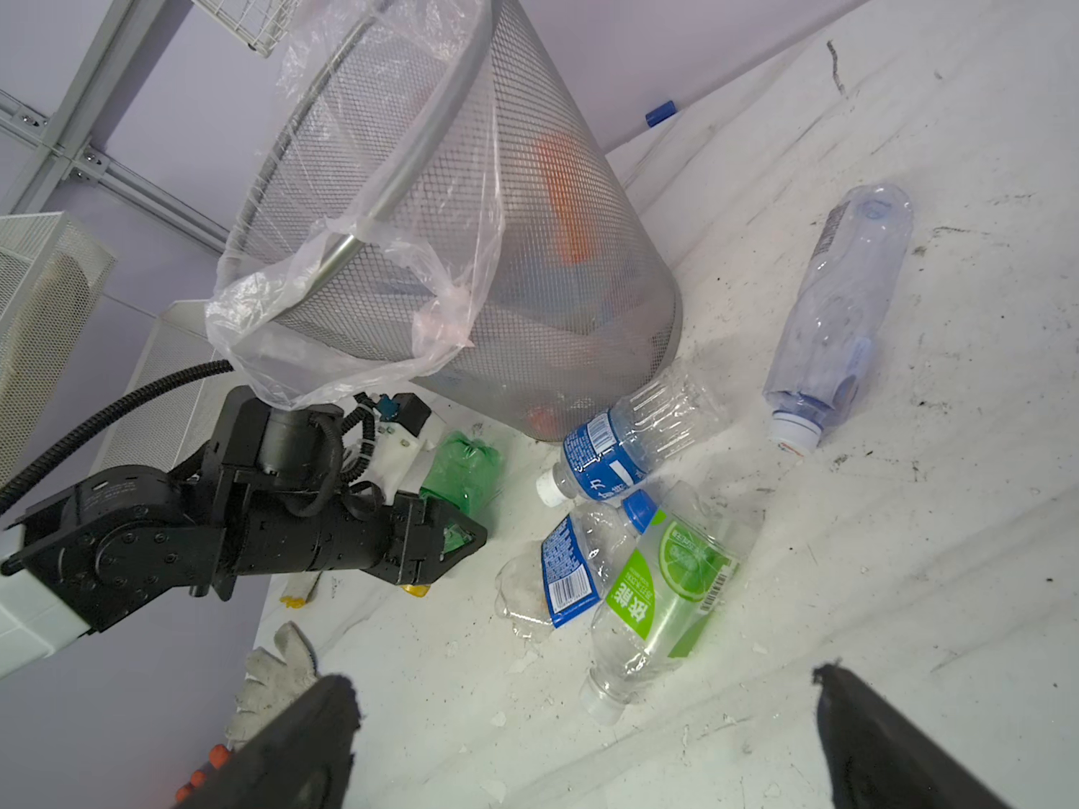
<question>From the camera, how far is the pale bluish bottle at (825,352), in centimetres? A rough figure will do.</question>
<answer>Maybe 32 cm.</answer>
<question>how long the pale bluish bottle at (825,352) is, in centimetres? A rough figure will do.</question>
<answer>It measures roughly 19 cm.</answer>
